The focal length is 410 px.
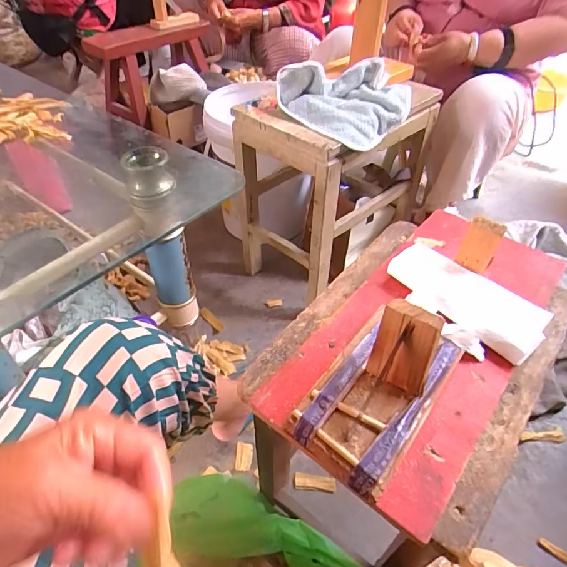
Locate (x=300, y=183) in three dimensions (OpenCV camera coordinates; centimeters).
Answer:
(4.2, -25.2, 103.9)

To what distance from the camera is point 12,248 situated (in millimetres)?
738

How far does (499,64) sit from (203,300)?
0.848 meters

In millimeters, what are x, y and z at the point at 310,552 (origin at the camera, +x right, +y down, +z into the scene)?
(31, 316, 483)

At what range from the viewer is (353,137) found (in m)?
0.690

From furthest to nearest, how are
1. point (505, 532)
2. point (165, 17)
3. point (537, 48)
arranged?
point (165, 17) > point (537, 48) > point (505, 532)

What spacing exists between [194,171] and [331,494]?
57.8 centimetres

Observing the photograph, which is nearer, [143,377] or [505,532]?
[143,377]

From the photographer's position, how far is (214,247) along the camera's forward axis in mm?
1172

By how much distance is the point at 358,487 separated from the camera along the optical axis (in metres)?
0.300

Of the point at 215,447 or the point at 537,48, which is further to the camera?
the point at 537,48

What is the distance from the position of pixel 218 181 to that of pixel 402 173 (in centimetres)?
45.5

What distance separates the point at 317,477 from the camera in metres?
0.726

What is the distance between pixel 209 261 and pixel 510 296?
832mm

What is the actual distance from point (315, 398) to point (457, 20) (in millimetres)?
989

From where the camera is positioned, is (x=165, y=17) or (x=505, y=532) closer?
(x=505, y=532)

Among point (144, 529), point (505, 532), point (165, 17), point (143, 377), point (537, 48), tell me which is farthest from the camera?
point (165, 17)

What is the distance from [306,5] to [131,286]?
1025 mm

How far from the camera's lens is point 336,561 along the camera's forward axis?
0.475m

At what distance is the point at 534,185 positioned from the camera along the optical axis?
4.266 feet

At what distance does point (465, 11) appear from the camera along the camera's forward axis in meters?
0.927

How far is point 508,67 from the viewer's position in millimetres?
899

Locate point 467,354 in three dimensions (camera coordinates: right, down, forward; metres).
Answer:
(0.175, 0.067, 0.391)
